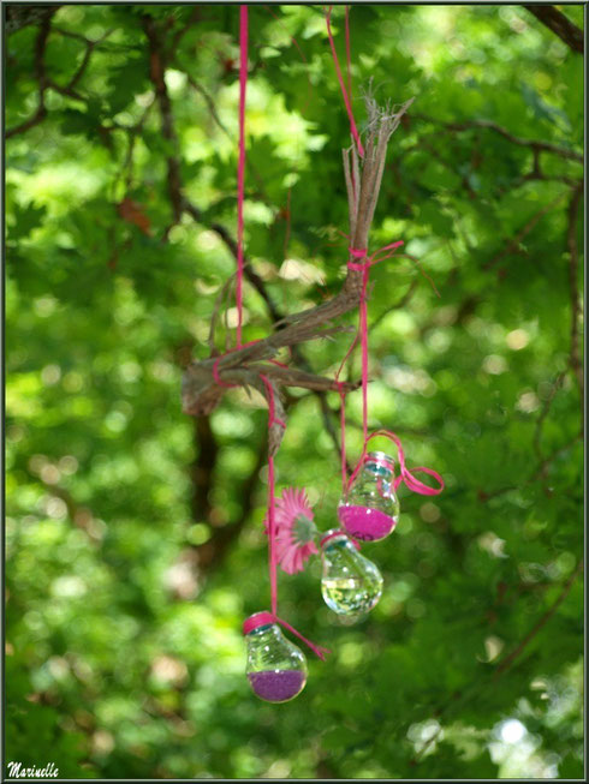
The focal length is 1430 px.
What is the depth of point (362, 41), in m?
1.82
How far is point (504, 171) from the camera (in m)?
1.97
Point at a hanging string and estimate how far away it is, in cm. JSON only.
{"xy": [272, 530], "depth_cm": 137.8}
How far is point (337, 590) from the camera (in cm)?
133.7
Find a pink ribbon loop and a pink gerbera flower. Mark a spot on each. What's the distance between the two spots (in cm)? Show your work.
Pink ribbon loop: at (403, 468), depth ≈ 133.1 cm
Pink gerbera flower: at (293, 530), depth ≈ 142.1 cm
Gap across the image ≈ 12.1 cm
Depth gap = 142.1 - 133.1 = 9.0 cm
Total distance = √(gap across the image² + depth gap²) = √(12.1² + 9.0²) = 15.1 cm
